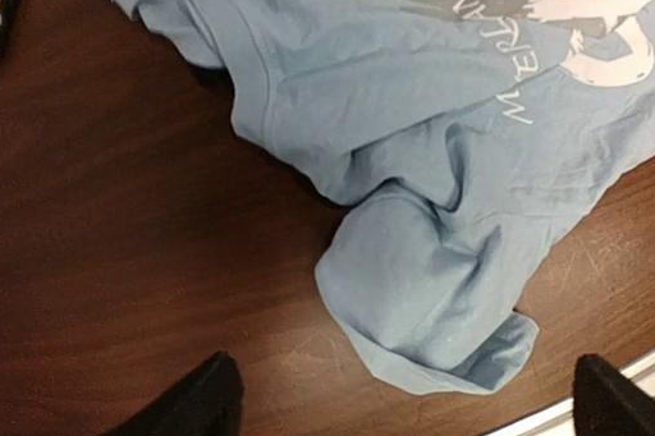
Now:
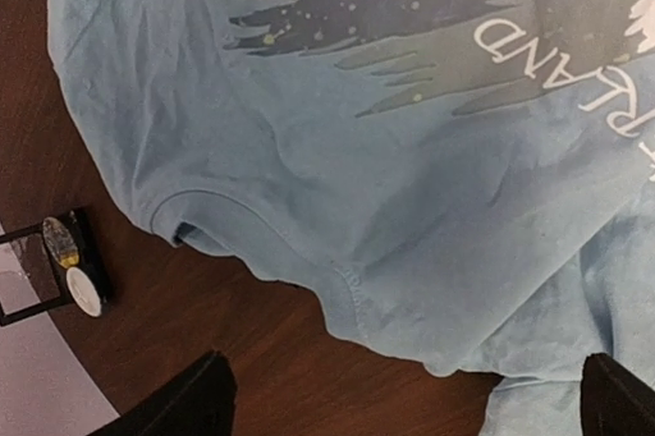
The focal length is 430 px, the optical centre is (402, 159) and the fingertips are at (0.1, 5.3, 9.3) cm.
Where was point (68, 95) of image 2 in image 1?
out of view
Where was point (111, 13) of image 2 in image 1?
out of view
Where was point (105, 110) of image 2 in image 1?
out of view
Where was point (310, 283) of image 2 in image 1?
[241, 74]
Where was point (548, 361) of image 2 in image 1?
[415, 171]
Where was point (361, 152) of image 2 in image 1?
[332, 0]
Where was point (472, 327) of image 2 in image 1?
[369, 123]
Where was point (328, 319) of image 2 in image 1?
[235, 112]
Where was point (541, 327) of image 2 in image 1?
[415, 150]
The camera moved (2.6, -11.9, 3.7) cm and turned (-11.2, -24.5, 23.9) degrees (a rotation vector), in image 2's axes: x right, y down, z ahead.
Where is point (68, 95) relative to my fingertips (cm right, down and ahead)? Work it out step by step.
Same point in image 1: out of view, so can't triangulate
Estimated depth: about 20.0 cm
Right of the camera: about -19.7 cm
Down from the camera: about -3.8 cm
From the fingertips = (right, down, depth) - fingertips = (-19.7, -3.8, 20.0) - (0.1, 5.3, 9.3) = (-19.8, -9.1, 10.7) cm
Between the fingers? no
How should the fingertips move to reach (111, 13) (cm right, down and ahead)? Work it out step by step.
Same point in image 1: out of view, so can't triangulate
Estimated depth: about 19.7 cm
Right of the camera: about -16.5 cm
Down from the camera: about -8.3 cm
From the fingertips = (right, down, depth) - fingertips = (-16.5, -8.3, 19.7) - (0.1, 5.3, 9.3) = (-16.6, -13.6, 10.4) cm
Between the fingers? no
